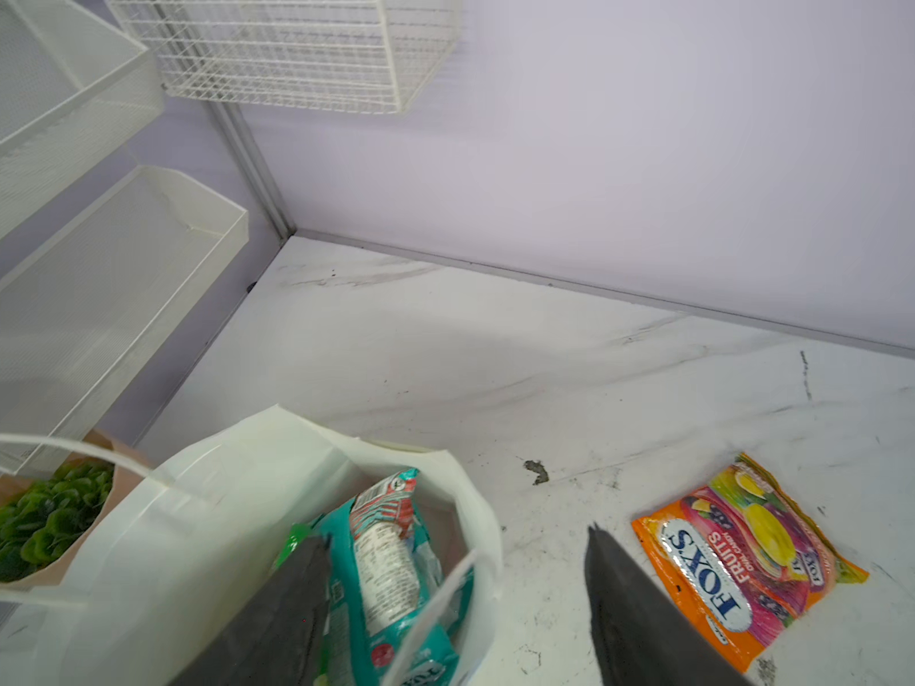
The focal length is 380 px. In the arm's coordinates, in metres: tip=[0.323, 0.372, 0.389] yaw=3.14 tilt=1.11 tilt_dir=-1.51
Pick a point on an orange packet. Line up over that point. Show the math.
Orange packet: pixel (742, 564)
Where the gripper would land: (497, 622)
Error right in the picture ≈ 0.241 m
Error up in the picture ≈ 0.043 m
Picture right, in the arm's axes = (cos(yaw), sin(yaw)) = (cos(3.14), sin(3.14)) = (-1.000, 0.002)
Picture up, in the arm's axes = (-sin(yaw), cos(yaw)) = (-0.002, -1.000)
Move = error right × picture right + error up × picture up = 0.241 × (-1.000, 0.002) + 0.043 × (-0.002, -1.000) = (-0.241, -0.043) m
Goal = tip + move = (0.323, 0.372) + (-0.241, -0.043) = (0.082, 0.329) m
Distance to move = √((-0.241)² + (-0.043)²) = 0.245 m
Lined up before moving (within 0.02 m)? 0.245 ≥ 0.02, so no
